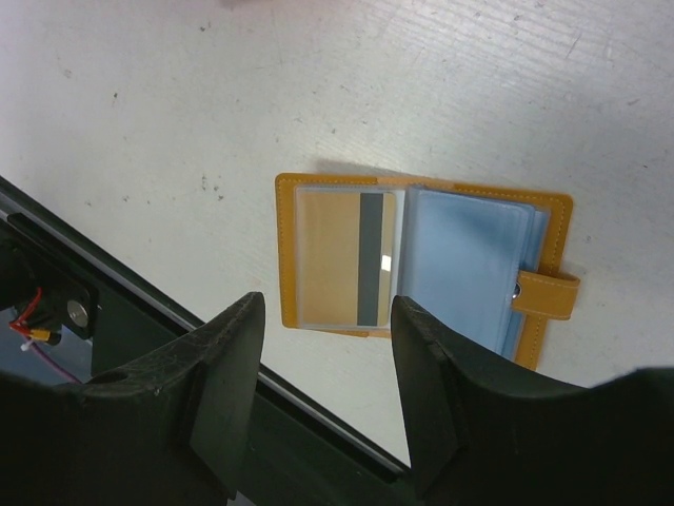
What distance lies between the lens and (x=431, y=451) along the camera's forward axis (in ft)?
0.292

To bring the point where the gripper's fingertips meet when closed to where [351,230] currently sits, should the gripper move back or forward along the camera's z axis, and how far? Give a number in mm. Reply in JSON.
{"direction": "forward", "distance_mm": 90}

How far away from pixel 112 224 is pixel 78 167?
2.19 inches

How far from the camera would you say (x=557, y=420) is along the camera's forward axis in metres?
0.046

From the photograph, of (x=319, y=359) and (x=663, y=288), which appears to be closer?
(x=663, y=288)

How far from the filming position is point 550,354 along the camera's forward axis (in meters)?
0.231

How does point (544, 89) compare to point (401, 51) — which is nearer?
point (544, 89)

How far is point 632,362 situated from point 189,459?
231mm

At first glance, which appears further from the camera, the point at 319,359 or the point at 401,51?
the point at 319,359

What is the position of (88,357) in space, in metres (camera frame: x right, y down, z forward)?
(-0.268, 0.116, 0.448)

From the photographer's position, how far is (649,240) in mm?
193

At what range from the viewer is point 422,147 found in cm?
22.4

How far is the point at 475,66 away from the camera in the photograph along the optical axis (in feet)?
0.660

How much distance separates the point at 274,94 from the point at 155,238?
167 mm

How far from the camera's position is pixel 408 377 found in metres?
0.115

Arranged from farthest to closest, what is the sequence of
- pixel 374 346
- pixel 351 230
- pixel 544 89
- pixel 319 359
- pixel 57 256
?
1. pixel 57 256
2. pixel 319 359
3. pixel 374 346
4. pixel 351 230
5. pixel 544 89

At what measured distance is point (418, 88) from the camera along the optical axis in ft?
0.707

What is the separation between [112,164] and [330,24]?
21.7 cm

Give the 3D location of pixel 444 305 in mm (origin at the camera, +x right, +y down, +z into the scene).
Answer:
(62, 30, 233)

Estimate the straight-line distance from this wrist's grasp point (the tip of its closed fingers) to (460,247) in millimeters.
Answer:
100

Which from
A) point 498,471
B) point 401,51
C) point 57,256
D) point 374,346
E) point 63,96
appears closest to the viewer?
point 498,471

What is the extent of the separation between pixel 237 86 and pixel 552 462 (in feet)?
0.866

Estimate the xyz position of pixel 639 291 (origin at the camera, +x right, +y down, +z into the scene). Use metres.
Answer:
(0.150, 0.020, 0.202)

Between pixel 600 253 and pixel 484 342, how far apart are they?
7.3 centimetres

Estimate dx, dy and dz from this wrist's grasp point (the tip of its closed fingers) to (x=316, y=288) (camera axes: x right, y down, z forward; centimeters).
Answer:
(-0.8, 0.4, 10.6)

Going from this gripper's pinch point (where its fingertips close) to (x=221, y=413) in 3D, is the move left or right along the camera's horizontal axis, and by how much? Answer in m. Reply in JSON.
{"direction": "left", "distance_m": 0.022}

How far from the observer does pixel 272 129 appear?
261 millimetres
